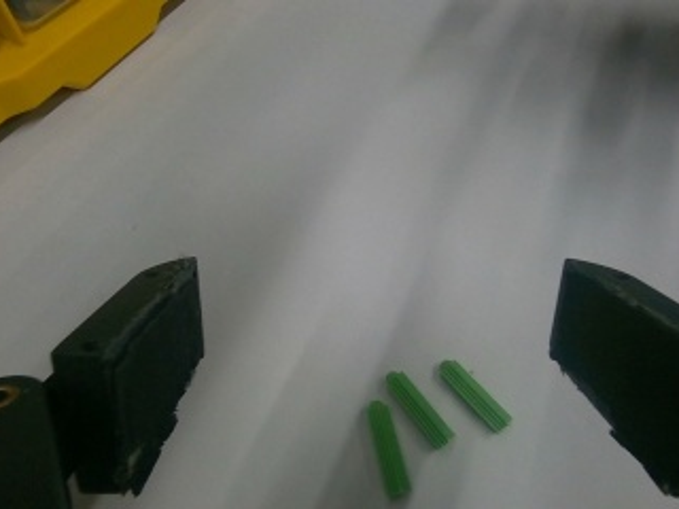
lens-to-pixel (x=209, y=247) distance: 16.6 cm
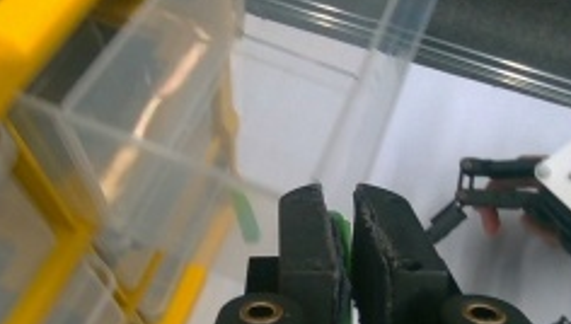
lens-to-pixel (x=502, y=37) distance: 126.5 cm
